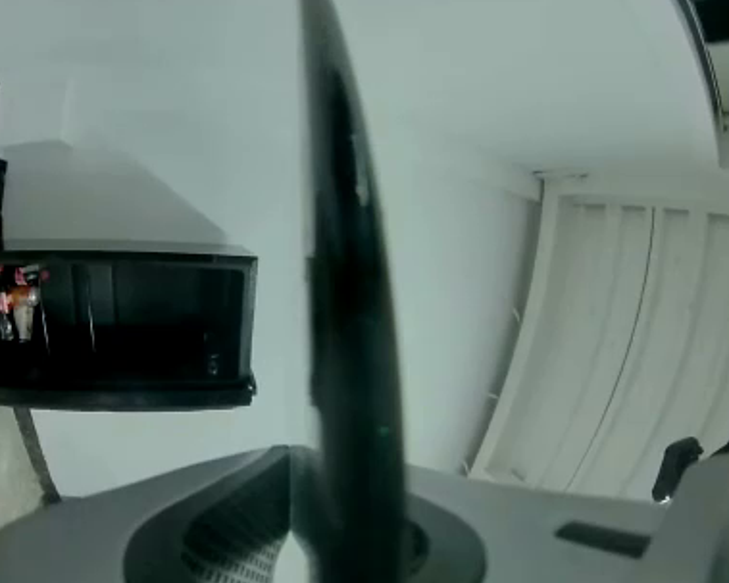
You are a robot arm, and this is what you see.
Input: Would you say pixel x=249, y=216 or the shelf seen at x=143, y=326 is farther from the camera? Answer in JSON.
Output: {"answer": "pixel x=249, y=216"}
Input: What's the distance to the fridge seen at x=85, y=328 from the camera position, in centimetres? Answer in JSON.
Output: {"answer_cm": 67}
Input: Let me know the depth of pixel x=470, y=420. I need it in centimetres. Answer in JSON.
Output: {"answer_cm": 192}
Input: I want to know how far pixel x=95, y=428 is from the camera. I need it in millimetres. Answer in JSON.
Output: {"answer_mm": 800}
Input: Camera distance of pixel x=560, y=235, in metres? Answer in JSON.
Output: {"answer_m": 1.62}
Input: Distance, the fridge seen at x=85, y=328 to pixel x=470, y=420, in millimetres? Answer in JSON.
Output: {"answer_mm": 2214}
